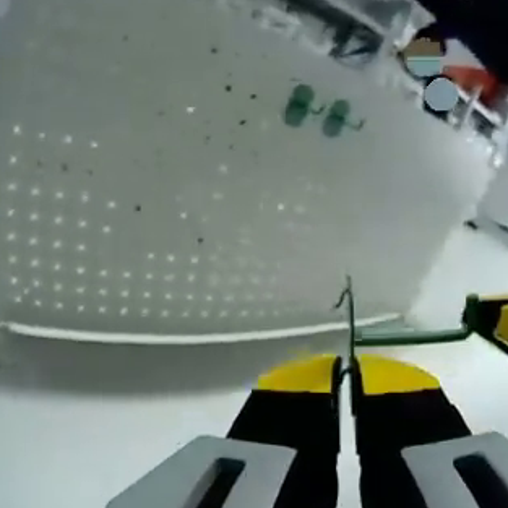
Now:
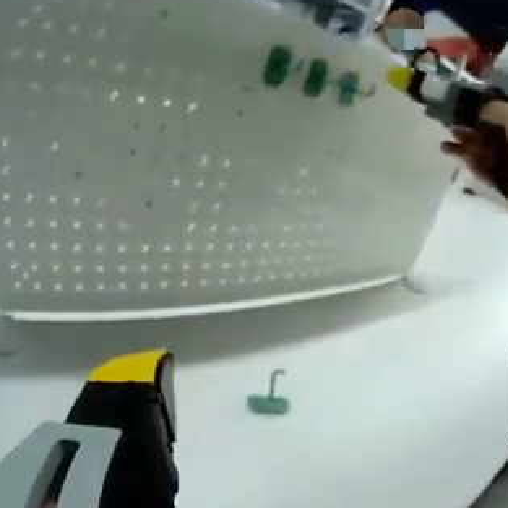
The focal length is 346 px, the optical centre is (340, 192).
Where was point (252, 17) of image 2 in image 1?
[277, 53]
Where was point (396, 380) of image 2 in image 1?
hidden
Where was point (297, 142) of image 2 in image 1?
[312, 183]
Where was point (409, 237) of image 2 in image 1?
[412, 277]
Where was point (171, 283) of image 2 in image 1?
[171, 311]
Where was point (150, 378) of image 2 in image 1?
on the gripper
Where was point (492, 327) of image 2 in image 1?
[485, 370]
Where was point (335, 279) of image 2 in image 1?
[334, 315]
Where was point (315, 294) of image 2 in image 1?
[314, 328]
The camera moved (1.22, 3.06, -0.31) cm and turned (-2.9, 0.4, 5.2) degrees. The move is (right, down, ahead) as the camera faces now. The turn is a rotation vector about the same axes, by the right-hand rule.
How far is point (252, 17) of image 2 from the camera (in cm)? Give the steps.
In image 1: (277, 53)
Lens distortion: too large to triangulate
Depth ≈ 29.5 cm
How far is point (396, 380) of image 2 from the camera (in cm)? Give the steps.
In image 1: hidden, so can't triangulate
Depth ≈ 40.0 cm
